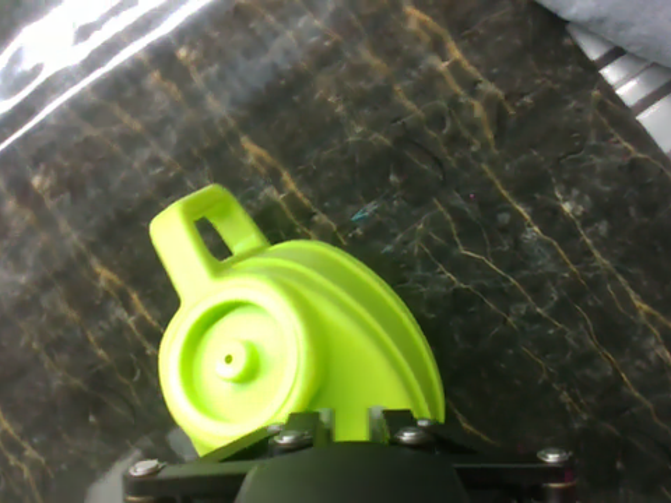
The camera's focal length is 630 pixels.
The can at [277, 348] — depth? 11.9in
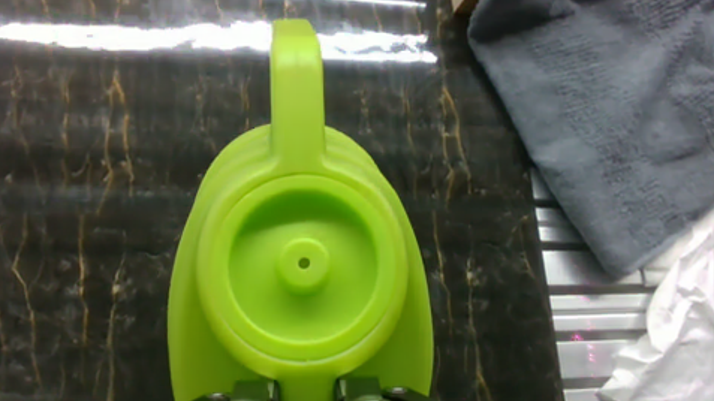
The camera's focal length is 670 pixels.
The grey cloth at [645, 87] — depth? 26.0in
